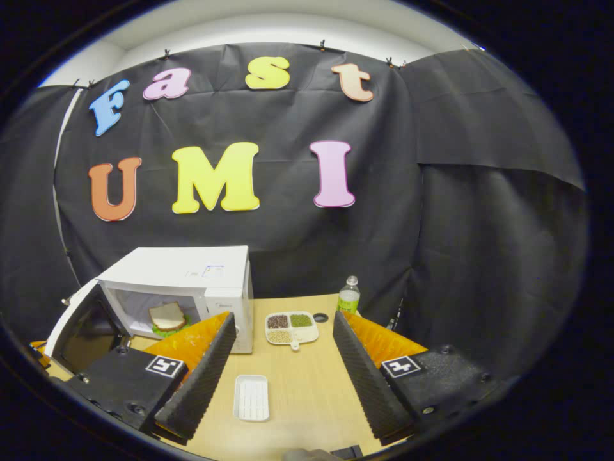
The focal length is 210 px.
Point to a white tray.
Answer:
[252, 397]

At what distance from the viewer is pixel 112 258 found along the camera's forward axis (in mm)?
625

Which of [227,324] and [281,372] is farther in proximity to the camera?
[281,372]

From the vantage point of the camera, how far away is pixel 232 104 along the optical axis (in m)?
0.66

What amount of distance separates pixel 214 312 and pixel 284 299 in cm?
40.4

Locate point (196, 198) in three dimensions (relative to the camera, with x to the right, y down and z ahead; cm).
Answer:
(-43.1, -14.9, 71.8)

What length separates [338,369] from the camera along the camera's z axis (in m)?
0.40

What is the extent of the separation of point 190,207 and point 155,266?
0.35 m

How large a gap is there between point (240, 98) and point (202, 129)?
0.727 ft

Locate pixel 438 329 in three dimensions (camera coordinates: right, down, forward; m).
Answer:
(0.630, 0.497, 0.692)

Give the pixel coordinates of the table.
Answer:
(308, 390)

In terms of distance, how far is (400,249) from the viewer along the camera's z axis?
3.002 feet

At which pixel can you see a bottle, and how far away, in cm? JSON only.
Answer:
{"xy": [348, 298], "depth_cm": 52.9}

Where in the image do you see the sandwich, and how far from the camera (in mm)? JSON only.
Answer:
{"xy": [167, 316], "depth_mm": 438}

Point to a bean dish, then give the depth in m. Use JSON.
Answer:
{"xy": [291, 327], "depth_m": 0.566}

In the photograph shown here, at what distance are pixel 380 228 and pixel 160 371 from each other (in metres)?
0.93

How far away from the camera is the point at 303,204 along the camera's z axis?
808 millimetres

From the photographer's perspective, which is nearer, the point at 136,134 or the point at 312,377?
the point at 312,377

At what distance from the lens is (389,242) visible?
35.57 inches

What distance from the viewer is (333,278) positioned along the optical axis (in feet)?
2.98

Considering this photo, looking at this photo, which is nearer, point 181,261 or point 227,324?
point 227,324

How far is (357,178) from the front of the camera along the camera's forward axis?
0.82 metres
